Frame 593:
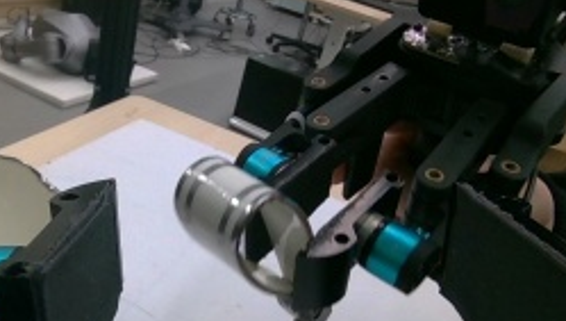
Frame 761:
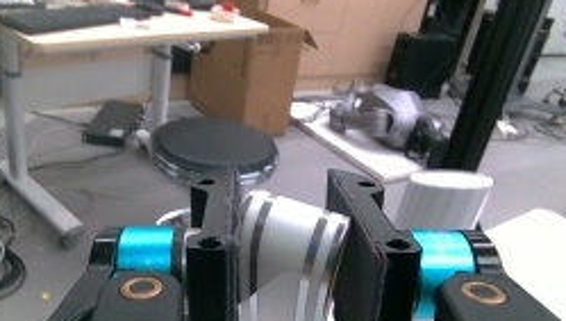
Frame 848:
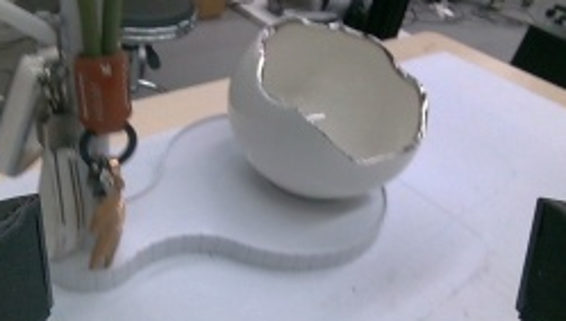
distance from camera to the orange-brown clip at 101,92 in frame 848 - 0.20 m
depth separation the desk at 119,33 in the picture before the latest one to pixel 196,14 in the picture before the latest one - 0.35 m
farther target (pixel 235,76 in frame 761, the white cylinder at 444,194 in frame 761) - Pixel 235,76 in frame 761
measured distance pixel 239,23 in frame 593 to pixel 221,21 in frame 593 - 0.29 m
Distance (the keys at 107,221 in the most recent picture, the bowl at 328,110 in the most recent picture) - 0.21 m
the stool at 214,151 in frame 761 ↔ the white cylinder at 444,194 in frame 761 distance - 1.06 m
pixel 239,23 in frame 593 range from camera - 4.30 m
